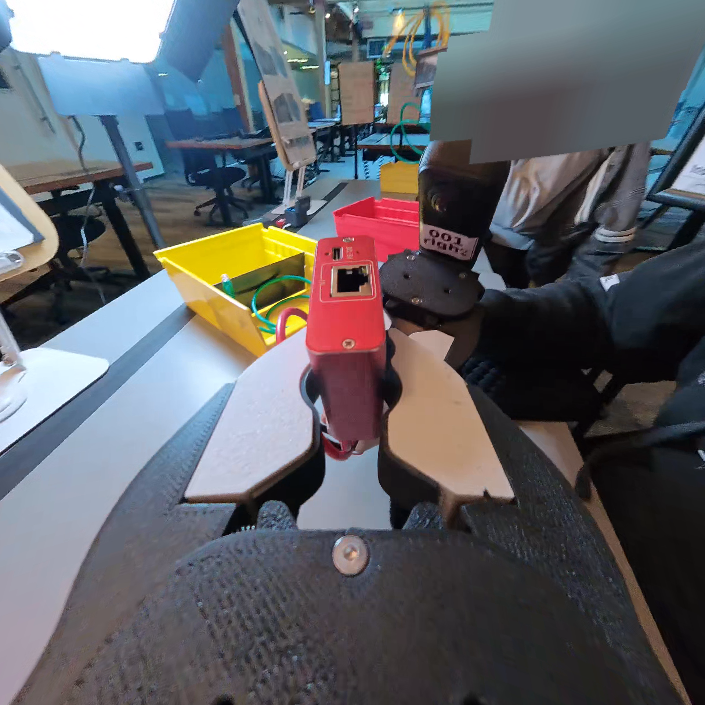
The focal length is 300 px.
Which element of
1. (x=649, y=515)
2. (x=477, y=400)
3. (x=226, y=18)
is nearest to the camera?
(x=477, y=400)

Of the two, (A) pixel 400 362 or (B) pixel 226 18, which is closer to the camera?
(A) pixel 400 362

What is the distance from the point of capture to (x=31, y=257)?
13.81 inches

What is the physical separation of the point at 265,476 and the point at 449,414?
5.1cm

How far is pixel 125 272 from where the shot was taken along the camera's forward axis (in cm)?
227.6

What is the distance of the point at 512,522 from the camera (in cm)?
5.8

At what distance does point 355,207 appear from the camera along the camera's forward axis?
0.815 metres

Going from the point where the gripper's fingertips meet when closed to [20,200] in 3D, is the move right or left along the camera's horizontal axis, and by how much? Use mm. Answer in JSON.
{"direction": "left", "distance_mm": 392}

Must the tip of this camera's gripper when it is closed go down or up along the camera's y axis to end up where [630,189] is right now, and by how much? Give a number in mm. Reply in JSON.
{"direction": "up", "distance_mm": 386}

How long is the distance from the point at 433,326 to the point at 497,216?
852 millimetres

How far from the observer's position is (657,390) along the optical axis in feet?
4.378

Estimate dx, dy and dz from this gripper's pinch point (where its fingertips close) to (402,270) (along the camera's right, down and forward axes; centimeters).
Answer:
(3.7, -5.1, 7.2)

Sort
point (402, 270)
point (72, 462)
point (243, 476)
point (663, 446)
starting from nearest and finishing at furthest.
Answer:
point (243, 476), point (402, 270), point (663, 446), point (72, 462)

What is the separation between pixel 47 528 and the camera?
26.2 centimetres

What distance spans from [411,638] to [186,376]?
0.438 m

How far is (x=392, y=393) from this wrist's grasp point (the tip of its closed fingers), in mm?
51

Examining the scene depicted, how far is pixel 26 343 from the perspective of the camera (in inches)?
63.64

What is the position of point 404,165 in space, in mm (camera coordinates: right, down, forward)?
(222, -808, 1275)

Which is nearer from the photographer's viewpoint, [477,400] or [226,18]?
[477,400]

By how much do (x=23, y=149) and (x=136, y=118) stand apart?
1.902 metres

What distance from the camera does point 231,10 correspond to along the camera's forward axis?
47.5cm

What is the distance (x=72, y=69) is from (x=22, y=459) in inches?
24.17

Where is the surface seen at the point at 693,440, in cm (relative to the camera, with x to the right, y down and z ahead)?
(28.5, 7.3, 24.7)

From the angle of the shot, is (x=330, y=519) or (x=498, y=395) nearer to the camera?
(x=330, y=519)

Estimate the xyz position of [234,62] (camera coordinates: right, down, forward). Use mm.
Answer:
(-1669, -4093, 4182)

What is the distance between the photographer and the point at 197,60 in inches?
21.79

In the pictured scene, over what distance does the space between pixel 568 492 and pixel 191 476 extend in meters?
0.082
